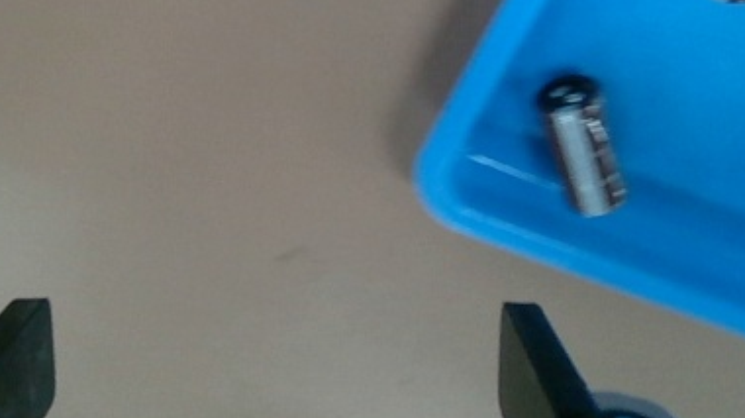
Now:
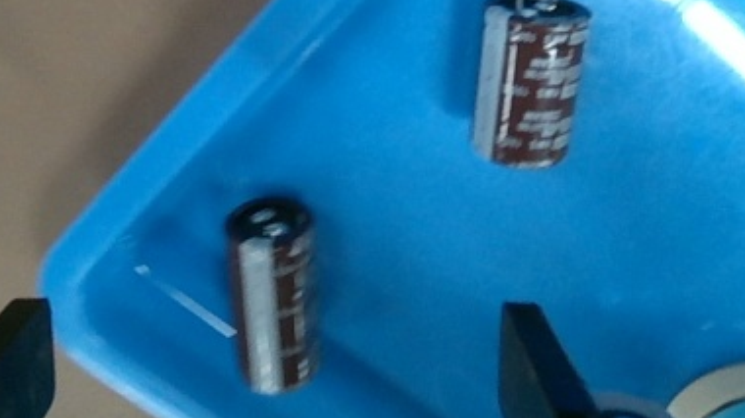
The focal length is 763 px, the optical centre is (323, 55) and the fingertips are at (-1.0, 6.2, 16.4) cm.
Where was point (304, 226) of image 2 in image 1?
[594, 90]
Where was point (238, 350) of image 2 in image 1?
[565, 193]
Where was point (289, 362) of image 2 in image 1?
[608, 188]
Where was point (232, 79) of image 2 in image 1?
[520, 1]
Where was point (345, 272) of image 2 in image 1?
[629, 116]
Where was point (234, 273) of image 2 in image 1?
[551, 135]
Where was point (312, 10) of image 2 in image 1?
out of view
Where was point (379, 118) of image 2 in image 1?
out of view
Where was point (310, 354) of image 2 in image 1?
[620, 182]
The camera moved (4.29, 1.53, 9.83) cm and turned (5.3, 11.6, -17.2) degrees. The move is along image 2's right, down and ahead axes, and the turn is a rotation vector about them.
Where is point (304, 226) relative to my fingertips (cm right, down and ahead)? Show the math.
Match in image 1: (594, 90)
Lens distortion: small
Corrected for the turn = (594, 90) rotated by (-5.3, -11.6, 17.2) degrees = (402, 211)
Disparity in x = 402 - 304 = 98 px
Pixels from centre = 402 - 323 = 79 px
Depth = (focal length * move right - pixels from centre * move ahead) / disparity = (763 * 4.29 - 79 * 9.83) / 98 = (3273.27 - 776.57) / 98 = 2496.7 / 98 = 25.5 cm
Right of the camera = (x - centre x) * depth / focal length = (304 - 323) * 25.5 / 763 = -0.6 cm
Down from the camera = (y - centre y) * depth / focal length = (226 - 55) * 25.5 / 763 = 5.7 cm
Offset = (right, down, depth) - fingertips = (-0.6, 5.7, 25.5) - (-1.0, 6.2, 16.4) = (0.4, -0.5, 9.1) cm
Between the fingers? no
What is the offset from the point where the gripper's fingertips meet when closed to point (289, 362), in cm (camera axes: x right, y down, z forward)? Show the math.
Match in image 1: (608, 188)
Lens distortion: small
Corrected for the turn = (608, 188) rotated by (-5.3, -11.6, 17.2) degrees = (389, 308)
Disparity in x = 389 - 289 = 100 px
Pixels from centre = 389 - 323 = 66 px
Depth = (focal length * move right - pixels from centre * move ahead) / disparity = (763 * 4.29 - 66 * 9.83) / 100 = (3273.27 - 648.78) / 100 = 2624.49 / 100 = 26.2 cm
Right of the camera = (x - centre x) * depth / focal length = (289 - 323) * 26.2 / 763 = -1.2 cm
Down from the camera = (y - centre y) * depth / focal length = (362 - 55) * 26.2 / 763 = 10.5 cm
Offset = (right, down, depth) - fingertips = (-1.2, 10.5, 26.2) - (-1.0, 6.2, 16.4) = (-0.2, 4.3, 9.8) cm
Between the fingers? no
